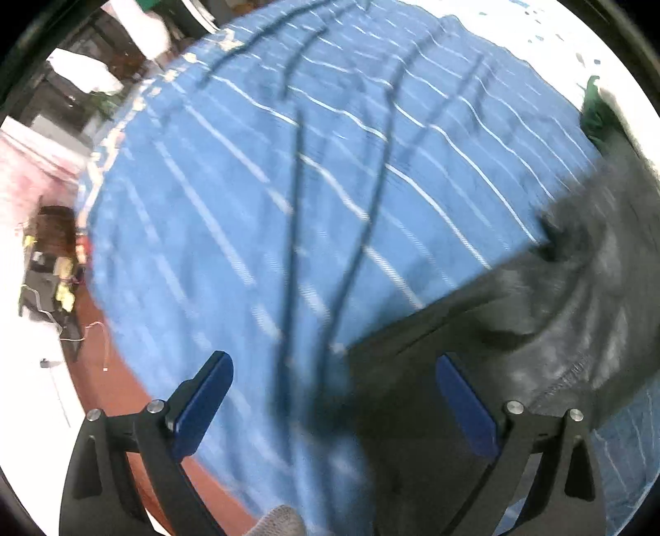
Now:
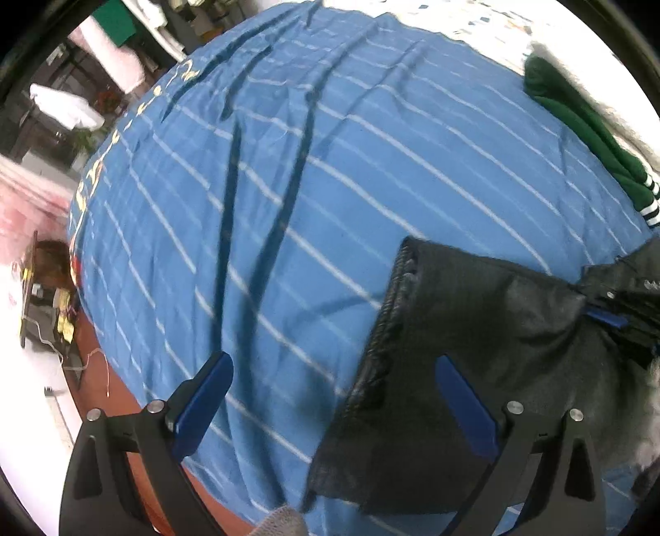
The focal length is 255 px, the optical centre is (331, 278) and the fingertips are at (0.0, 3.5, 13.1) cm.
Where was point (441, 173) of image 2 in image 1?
[513, 212]
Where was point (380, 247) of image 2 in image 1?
[459, 281]
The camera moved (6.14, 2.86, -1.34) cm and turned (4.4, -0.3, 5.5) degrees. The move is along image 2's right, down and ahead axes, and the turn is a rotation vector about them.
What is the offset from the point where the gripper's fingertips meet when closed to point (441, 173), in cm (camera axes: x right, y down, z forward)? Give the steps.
Same point in image 1: (513, 212)
Lens distortion: too large to triangulate
Depth ≈ 18.8 cm
Right of the camera ≈ 9.3 cm
Down from the camera ≈ -8.8 cm
Offset = (right, down, depth) - fingertips = (9.3, -8.8, 18.8) - (0.0, 3.5, 13.1) = (9.3, -12.3, 5.7) cm
Between the fingers? no
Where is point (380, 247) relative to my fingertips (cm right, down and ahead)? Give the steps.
Same point in image 1: (459, 281)
Lens distortion: too large to triangulate
Depth ≈ 18.2 cm
Right of the camera = (x - centre x) * depth / focal length = (380 - 331) * 18.2 / 255 = 3.5 cm
Down from the camera = (y - centre y) * depth / focal length = (247 - 278) * 18.2 / 255 = -2.2 cm
Offset = (right, down, depth) - fingertips = (3.5, -2.2, 18.2) - (0.0, 3.5, 13.1) = (3.5, -5.7, 5.1) cm
Between the fingers? no
